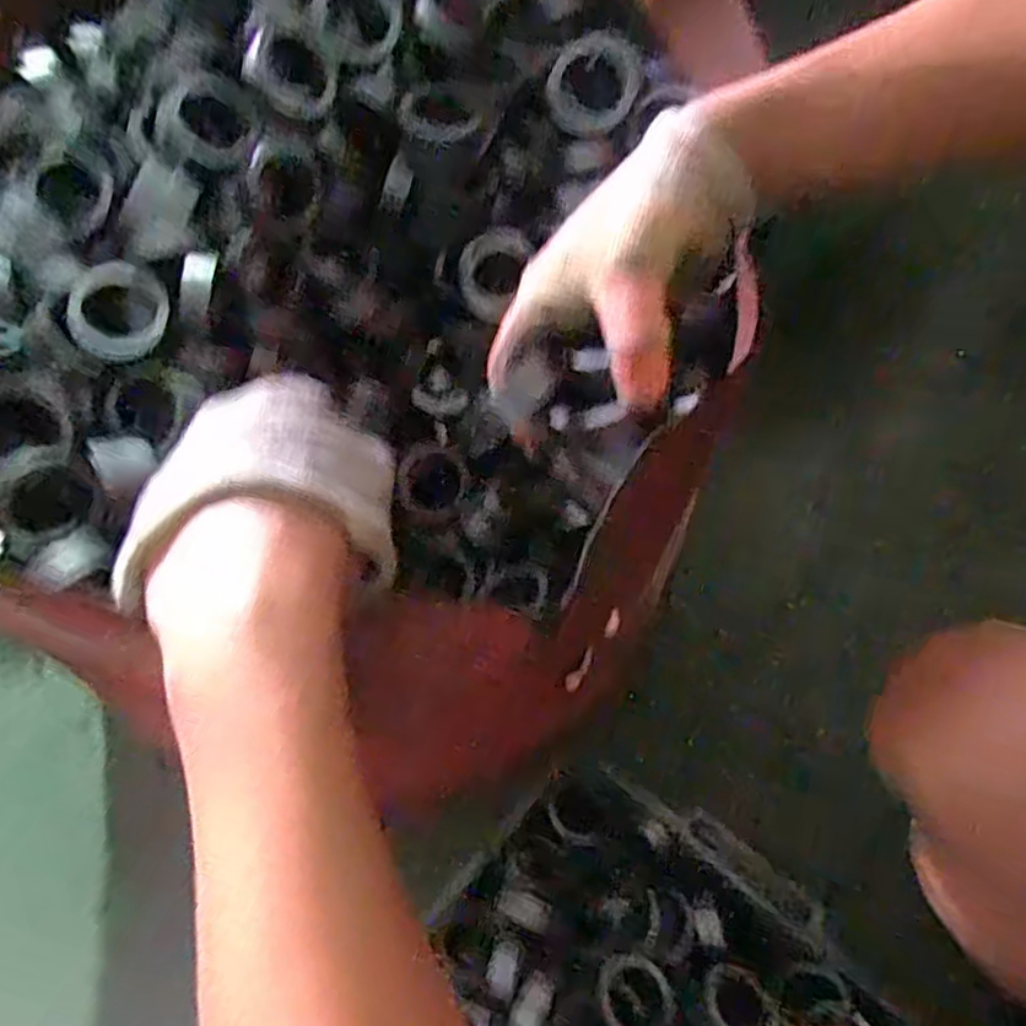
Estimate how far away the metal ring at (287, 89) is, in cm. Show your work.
Edges: (251, 38), (330, 108)
True size ~ 6.6 cm
Size in pixels = sqrt((330 - 251)**2 + (108 - 38)**2) = 106 px
Focal length ~ 790 px
Depth = focal length * true size / size in pixels = 790 * 6.6 / 106 = 49.2 cm
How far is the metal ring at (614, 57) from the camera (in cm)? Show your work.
Edges: (595, 30), (594, 136)
True size ~ 6.8 cm
Size in pixels = sqrt((595 - 594)**2 + (136 - 30)**2) = 106 px
Depth = focal length * true size / size in pixels = 790 * 6.8 / 106 = 50.7 cm
